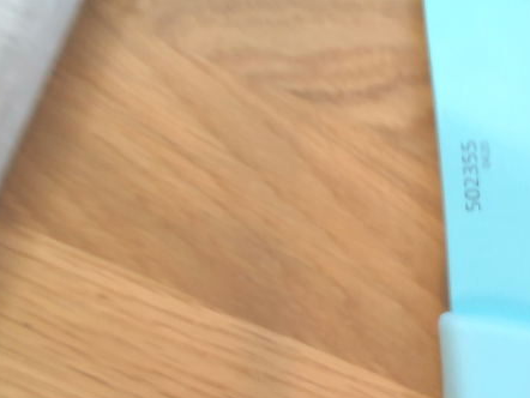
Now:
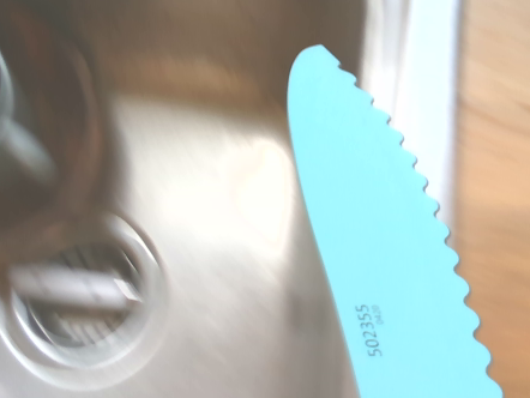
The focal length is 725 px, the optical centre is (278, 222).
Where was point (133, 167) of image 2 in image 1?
out of view
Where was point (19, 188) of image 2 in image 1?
out of view
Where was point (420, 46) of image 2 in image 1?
out of view
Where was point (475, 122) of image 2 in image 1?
out of view
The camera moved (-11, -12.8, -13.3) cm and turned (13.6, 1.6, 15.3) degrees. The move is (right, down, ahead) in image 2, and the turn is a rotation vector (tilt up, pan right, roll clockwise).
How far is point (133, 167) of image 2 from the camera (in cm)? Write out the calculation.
Match in image 1: out of view, so can't triangulate
Depth: about 52.7 cm
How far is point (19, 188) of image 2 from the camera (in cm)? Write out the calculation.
Match in image 1: out of view, so can't triangulate
Depth: about 51.3 cm
